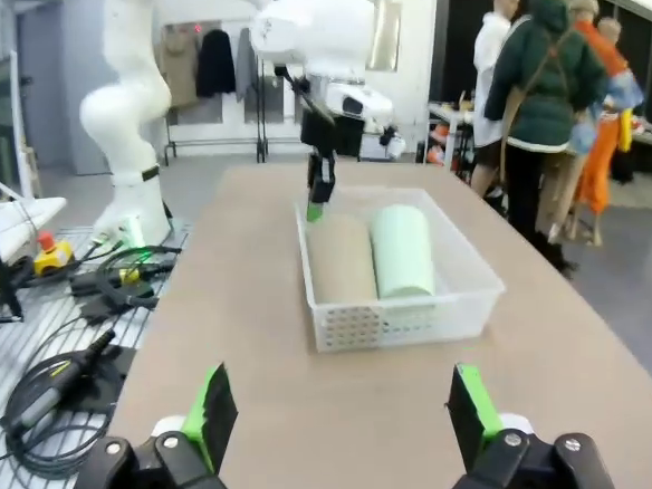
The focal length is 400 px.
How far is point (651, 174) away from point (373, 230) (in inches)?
221.96

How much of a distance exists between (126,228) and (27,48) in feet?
14.601

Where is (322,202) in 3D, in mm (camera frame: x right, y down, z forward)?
(-6, -60, 577)

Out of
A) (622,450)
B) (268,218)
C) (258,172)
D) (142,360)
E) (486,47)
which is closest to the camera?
(622,450)

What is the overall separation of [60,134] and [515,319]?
194.47 inches

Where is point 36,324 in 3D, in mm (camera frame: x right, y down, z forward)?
(-574, 151, 644)

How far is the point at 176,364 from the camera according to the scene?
397mm

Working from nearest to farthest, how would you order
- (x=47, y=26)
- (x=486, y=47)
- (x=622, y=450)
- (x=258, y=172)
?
(x=622, y=450) < (x=258, y=172) < (x=486, y=47) < (x=47, y=26)

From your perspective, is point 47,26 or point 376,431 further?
point 47,26

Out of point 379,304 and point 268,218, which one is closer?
point 379,304

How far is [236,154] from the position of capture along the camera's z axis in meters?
4.086

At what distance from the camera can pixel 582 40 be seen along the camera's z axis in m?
1.481

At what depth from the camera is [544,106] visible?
1.620 metres

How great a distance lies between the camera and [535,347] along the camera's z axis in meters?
0.420

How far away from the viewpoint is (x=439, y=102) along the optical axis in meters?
4.037

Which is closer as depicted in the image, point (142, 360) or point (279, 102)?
point (142, 360)

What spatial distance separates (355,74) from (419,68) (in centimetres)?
383.3

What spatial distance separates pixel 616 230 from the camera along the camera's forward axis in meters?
2.724

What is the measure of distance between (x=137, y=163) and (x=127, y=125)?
92 mm

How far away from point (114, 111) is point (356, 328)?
633mm

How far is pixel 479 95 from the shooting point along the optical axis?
2121 millimetres

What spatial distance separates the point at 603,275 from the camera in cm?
213.4

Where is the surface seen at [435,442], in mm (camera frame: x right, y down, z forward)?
(95, 173, 315)
